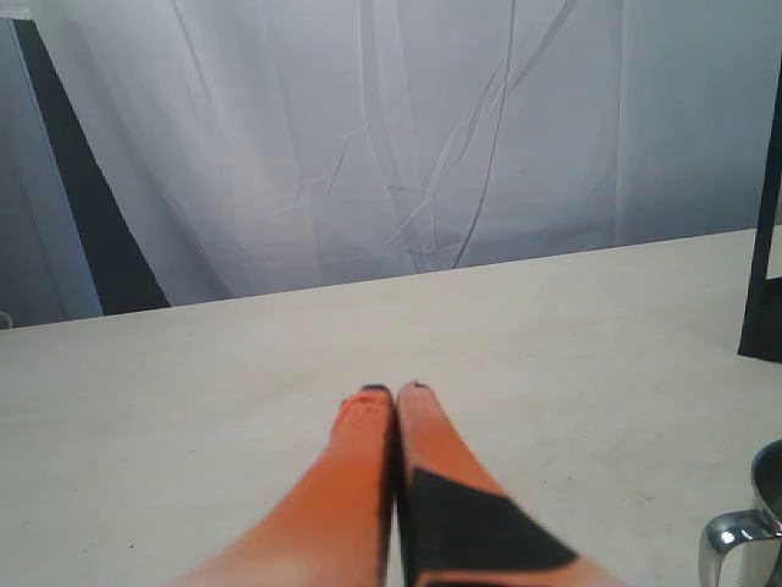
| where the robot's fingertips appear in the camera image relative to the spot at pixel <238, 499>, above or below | Above |
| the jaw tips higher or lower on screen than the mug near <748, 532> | Higher |
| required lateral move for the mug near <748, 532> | Right |
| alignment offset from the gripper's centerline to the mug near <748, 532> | 147 millimetres to the right, 119 millimetres down |
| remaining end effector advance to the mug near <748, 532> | 95 millimetres |
